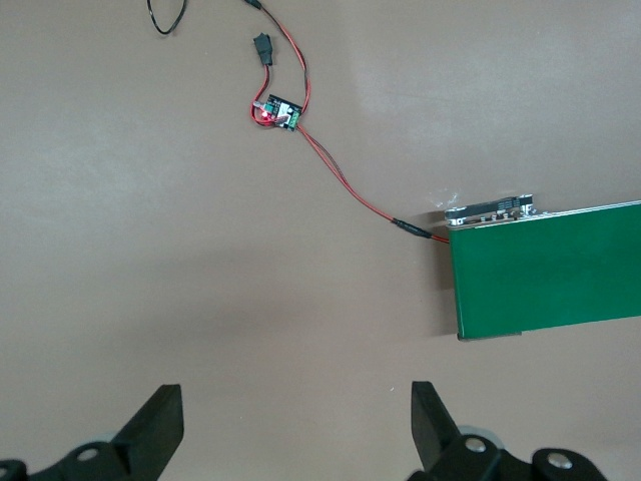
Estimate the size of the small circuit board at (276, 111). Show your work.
Physical size ≈ 5.1 cm
Edge pixels: (263, 106), (297, 119)
Size in the image = sqrt((297 - 263)^2 + (119 - 106)^2) = 36 px
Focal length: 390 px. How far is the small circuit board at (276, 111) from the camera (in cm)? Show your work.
Distance from the camera = focal length * physical size / size in the image = 390 * 5.1 / 36 = 55.2 cm
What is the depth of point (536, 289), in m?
0.498
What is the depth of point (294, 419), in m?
0.625
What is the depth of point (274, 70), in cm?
52.9
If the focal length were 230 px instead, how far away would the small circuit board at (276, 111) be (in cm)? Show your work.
Distance from the camera = focal length * physical size / size in the image = 230 * 5.1 / 36 = 32.6 cm
